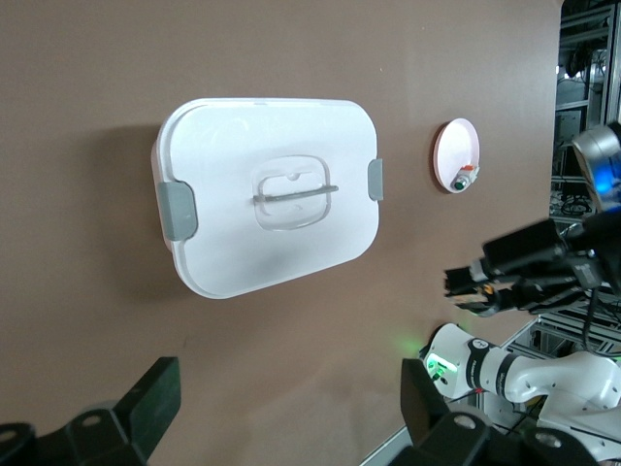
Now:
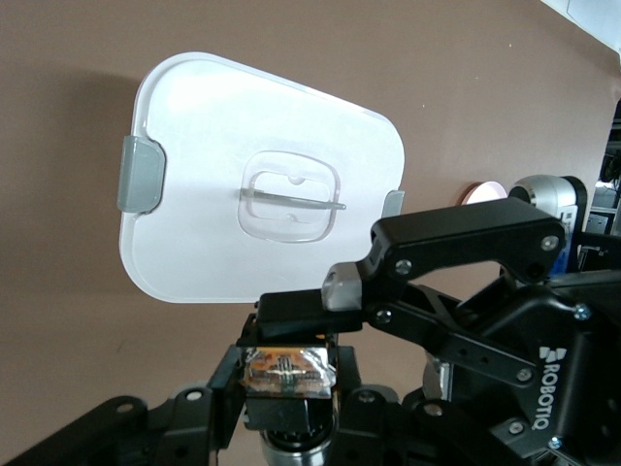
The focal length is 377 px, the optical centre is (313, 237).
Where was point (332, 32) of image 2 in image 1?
[285, 30]
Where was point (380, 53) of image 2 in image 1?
[332, 35]
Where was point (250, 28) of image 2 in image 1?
[216, 50]
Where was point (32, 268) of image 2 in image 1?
[103, 300]
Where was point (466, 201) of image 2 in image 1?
[438, 142]
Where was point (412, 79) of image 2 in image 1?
[365, 48]
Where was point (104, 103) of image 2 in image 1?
[118, 153]
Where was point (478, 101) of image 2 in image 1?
[429, 49]
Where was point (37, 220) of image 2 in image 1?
[96, 262]
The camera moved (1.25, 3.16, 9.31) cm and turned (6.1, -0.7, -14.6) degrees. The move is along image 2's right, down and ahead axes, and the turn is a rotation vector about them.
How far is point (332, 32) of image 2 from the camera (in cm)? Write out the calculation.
Same point in image 1: (285, 30)
Lens distortion: small
Without the rotation = (285, 30) rotated by (-6.1, 0.7, 14.6) degrees = (336, 79)
Disparity in y = 79 - 32 = 47 px
Pixels from centre = 79 - 237 = -158 px
Depth = (focal length * move down - pixels from centre * move ahead) / disparity = (377 * 3.16 - (-158) * 9.31) / 47 = (1191.32 - (-1470.98)) / 47 = 2662.3 / 47 = 56.6 cm
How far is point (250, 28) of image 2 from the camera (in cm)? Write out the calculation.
Same point in image 1: (216, 50)
Lens distortion: small
Without the rotation = (216, 50) rotated by (-6.1, 0.7, 14.6) degrees = (268, 81)
Disparity in y = 81 - 28 = 53 px
Pixels from centre = 81 - 237 = -156 px
Depth = (focal length * move down - pixels from centre * move ahead) / disparity = (377 * 3.16 - (-156) * 9.31) / 53 = (1191.32 - (-1452.36)) / 53 = 2643.68 / 53 = 49.9 cm
